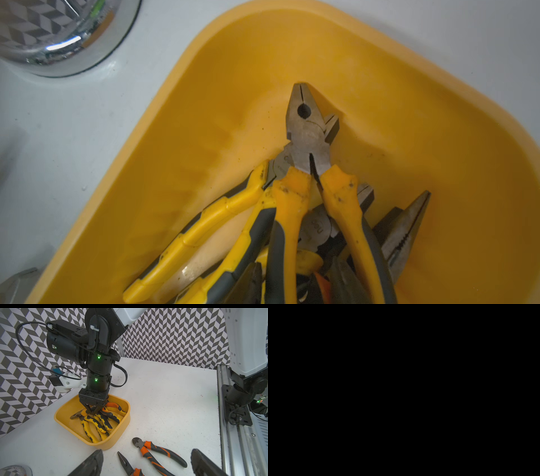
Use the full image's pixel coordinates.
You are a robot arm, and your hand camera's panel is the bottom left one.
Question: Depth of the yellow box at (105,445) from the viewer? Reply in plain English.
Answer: The scene depth at the yellow box at (105,445) is 271 mm.

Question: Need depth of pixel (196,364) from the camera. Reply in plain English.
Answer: The photo places pixel (196,364) at a depth of 613 mm.

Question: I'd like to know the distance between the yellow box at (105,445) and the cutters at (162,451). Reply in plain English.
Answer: distance from the yellow box at (105,445) to the cutters at (162,451) is roughly 161 mm

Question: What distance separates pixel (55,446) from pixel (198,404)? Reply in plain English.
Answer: Pixel (198,404) lies at a distance from pixel (55,446) of about 538 mm.

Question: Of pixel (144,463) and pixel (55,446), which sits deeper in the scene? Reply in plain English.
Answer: Of the pair pixel (144,463) and pixel (55,446), the one farther out is pixel (55,446).

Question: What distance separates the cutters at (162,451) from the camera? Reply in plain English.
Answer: The scene depth at the cutters at (162,451) is 262 mm.

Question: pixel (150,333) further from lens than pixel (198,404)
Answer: Yes

